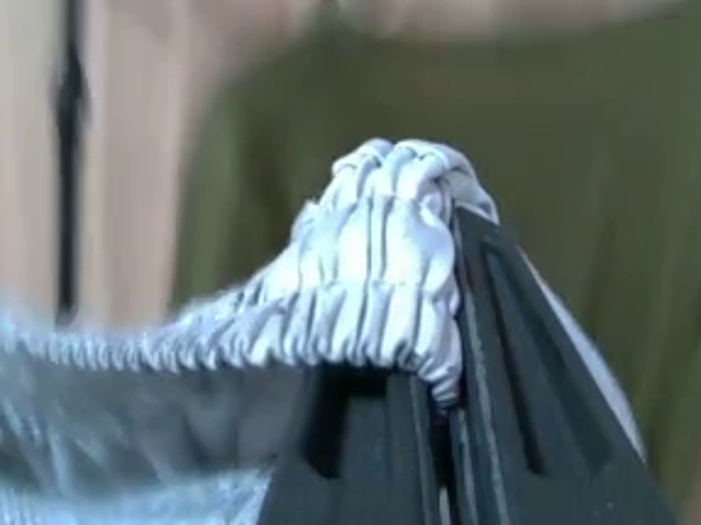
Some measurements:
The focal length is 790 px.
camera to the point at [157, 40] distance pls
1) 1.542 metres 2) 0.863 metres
2)
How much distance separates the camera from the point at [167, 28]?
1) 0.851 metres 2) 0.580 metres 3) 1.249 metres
1)
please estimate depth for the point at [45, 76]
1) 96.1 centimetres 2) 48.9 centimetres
1)
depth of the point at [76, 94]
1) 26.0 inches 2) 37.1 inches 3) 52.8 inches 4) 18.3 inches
2)
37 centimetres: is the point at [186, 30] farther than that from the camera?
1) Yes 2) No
1)
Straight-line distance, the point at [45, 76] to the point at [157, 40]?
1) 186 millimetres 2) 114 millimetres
1)
